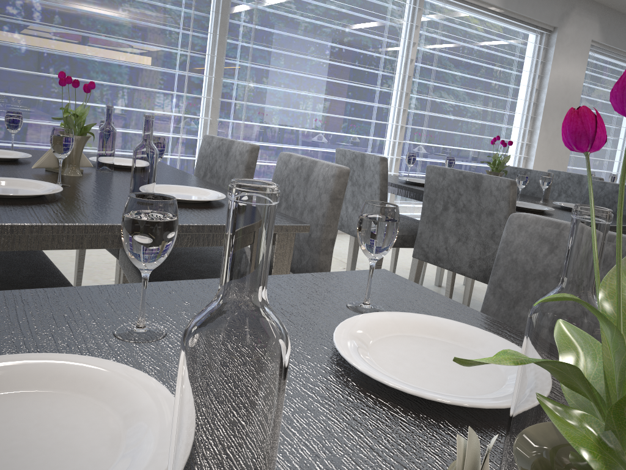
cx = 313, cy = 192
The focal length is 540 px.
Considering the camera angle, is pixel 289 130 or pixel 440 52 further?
pixel 440 52

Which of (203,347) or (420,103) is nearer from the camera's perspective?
(203,347)

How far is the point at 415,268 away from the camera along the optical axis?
7.09 feet

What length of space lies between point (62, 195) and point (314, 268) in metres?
0.63

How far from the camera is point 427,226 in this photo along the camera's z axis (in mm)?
2106

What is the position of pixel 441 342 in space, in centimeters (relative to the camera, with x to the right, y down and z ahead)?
(15, 17, 61)

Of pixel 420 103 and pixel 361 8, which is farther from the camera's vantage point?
pixel 420 103

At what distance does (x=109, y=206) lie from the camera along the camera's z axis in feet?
3.73

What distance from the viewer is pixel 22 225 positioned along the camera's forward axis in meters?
0.90

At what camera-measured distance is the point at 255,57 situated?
12.8 ft

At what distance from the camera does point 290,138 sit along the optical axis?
4.17 m

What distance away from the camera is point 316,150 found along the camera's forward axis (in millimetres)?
4178

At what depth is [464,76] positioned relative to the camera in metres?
5.09

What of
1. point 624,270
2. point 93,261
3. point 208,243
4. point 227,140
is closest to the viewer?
point 624,270

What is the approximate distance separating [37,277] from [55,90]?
2407 mm

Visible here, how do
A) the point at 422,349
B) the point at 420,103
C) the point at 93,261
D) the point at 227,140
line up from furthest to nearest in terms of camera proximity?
the point at 420,103 > the point at 93,261 > the point at 227,140 > the point at 422,349

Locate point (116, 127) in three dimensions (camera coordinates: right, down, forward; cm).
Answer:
(-126, -41, 346)

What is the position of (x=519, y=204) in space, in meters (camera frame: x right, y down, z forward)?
(0.85, 0.05, 2.22)

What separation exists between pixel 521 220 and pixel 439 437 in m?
0.54

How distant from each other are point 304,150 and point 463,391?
3800mm

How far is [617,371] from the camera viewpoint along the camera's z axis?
0.20m

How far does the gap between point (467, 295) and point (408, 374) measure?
206 centimetres

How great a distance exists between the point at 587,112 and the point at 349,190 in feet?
7.20
